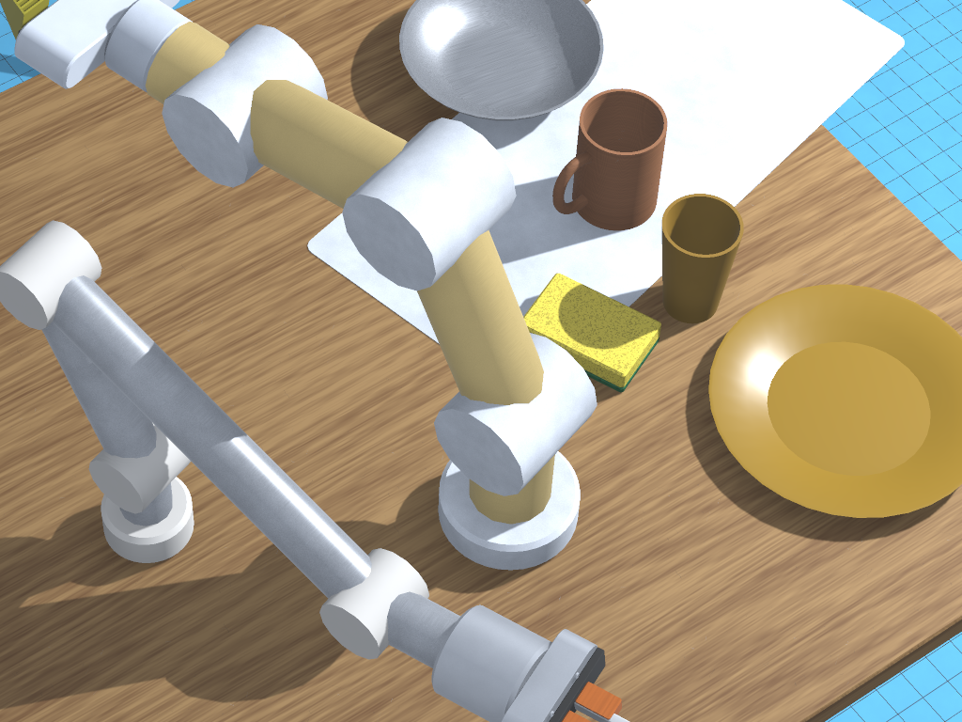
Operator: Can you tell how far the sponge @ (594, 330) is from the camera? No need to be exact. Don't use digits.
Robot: two hundred twenty-two centimetres
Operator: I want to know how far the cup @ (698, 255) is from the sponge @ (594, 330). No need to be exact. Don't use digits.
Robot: eleven centimetres
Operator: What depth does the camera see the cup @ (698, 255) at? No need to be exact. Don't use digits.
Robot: two hundred eighteen centimetres
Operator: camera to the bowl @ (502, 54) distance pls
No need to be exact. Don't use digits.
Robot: two hundred forty-three centimetres
